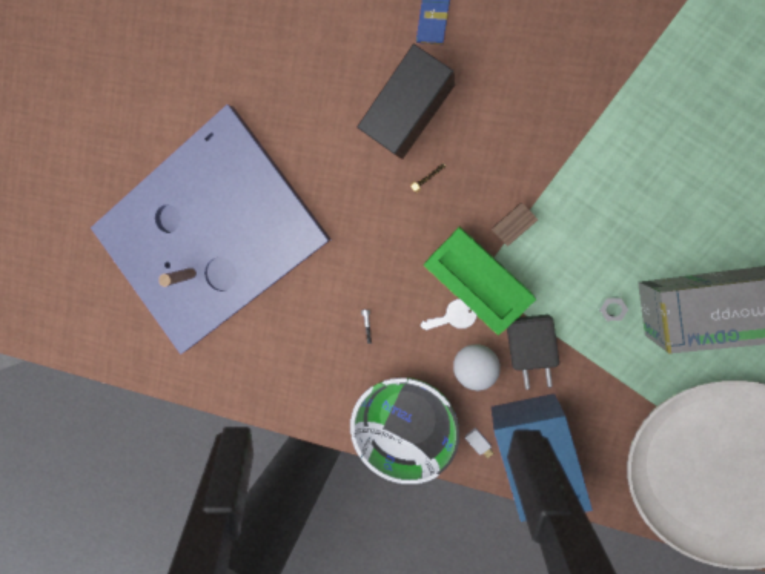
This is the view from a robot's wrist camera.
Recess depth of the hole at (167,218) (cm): 1
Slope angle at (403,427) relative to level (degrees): 0
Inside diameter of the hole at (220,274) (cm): 3
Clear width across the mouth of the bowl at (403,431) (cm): 9
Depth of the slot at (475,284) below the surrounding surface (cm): 1
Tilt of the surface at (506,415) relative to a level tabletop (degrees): 90
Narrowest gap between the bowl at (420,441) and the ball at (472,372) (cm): 2
